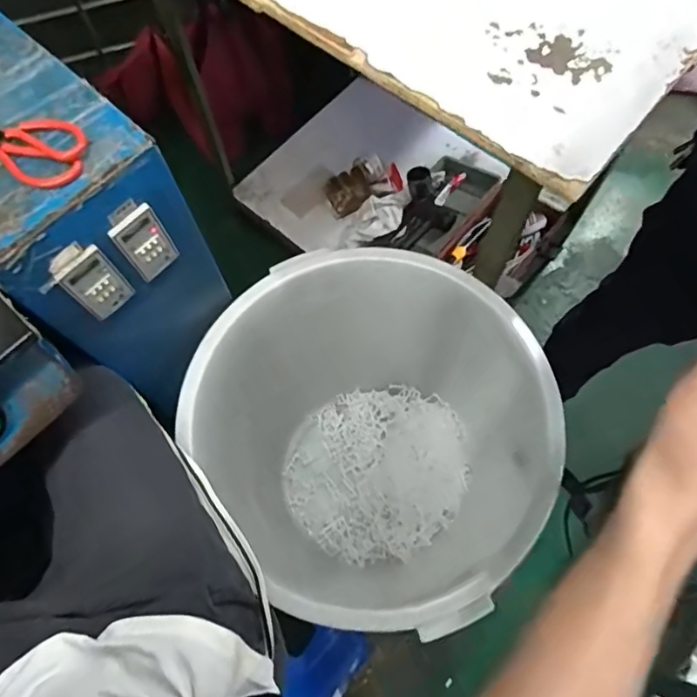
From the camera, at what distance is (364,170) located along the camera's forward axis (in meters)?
1.331

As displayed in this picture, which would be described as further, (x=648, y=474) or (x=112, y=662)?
(x=112, y=662)

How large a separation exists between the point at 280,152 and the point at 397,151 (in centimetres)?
29.5

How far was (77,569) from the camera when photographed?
57.0 centimetres

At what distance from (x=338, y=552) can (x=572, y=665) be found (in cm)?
90.5

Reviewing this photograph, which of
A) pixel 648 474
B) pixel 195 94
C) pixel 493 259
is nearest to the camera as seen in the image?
pixel 648 474

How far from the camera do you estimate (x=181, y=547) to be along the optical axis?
55.8 cm

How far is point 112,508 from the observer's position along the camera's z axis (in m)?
0.602

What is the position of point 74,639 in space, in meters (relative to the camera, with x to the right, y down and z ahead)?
(-0.251, 0.267, 0.502)

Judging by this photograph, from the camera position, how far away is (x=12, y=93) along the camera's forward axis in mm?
533

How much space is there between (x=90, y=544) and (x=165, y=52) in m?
1.338

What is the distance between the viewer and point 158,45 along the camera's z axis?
1.450 m

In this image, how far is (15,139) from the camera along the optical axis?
19.86 inches

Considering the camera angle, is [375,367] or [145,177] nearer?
[145,177]

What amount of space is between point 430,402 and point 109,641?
75.7 centimetres

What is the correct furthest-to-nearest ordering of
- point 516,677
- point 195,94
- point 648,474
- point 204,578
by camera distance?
point 195,94
point 204,578
point 516,677
point 648,474

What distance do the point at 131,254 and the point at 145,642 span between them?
367 mm

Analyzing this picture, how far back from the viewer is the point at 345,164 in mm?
1348

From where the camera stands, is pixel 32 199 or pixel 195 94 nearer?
pixel 32 199

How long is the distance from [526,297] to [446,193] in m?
0.336

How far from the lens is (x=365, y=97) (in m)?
1.346

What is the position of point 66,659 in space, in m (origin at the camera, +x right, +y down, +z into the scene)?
(-0.251, 0.277, 0.488)

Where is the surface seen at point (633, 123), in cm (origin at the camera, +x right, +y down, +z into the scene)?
(28.7, -22.6, 55.1)
